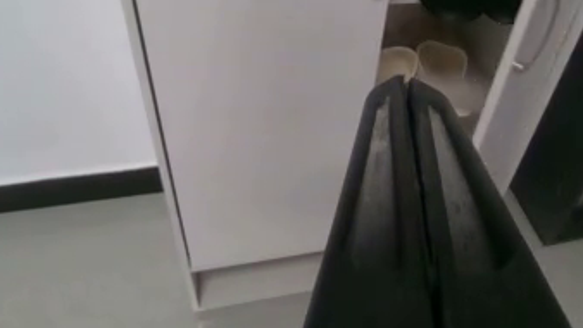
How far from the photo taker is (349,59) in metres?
0.600

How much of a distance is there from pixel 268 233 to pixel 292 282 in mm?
205

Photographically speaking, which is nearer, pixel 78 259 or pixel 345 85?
pixel 345 85

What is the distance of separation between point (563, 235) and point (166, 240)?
0.740 metres

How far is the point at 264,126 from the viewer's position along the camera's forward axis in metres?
0.655

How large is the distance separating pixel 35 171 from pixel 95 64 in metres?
0.274

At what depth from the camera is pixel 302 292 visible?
102.2cm

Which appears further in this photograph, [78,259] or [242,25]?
[78,259]

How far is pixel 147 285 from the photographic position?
3.366ft

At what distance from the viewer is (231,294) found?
3.259ft

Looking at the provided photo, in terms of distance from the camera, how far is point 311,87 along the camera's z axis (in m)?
0.620

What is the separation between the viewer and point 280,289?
39.37 inches

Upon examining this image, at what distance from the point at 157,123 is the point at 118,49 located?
12.64 inches

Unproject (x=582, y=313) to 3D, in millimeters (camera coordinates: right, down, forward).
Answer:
(530, 273, 996)

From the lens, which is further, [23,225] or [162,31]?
[23,225]

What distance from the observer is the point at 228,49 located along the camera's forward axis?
557 mm

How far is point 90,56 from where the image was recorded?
884mm

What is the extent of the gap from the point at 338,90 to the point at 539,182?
605 mm

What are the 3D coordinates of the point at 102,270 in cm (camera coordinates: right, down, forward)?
(-32.2, 18.0, 104.3)

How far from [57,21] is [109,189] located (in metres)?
0.370

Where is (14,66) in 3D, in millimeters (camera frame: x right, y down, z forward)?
(-405, -147, 879)
